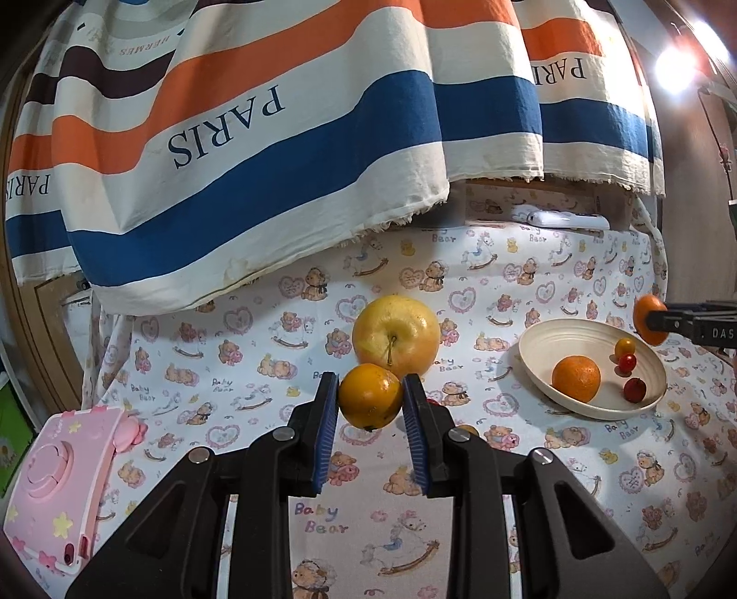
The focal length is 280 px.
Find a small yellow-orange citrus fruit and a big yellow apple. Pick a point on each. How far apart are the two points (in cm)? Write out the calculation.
Small yellow-orange citrus fruit: at (371, 396), depth ≈ 10.7 cm
Big yellow apple: at (396, 337), depth ≈ 26.3 cm
Offset across the image ≈ 2.7 cm
Depth offset = 26.3 − 10.7 = 15.6 cm
Distance = √(offset across the image² + depth offset²) = √(2.7² + 15.6²) = 15.8 cm
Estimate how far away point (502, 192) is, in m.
0.412
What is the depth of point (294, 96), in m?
0.202
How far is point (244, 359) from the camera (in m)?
0.315
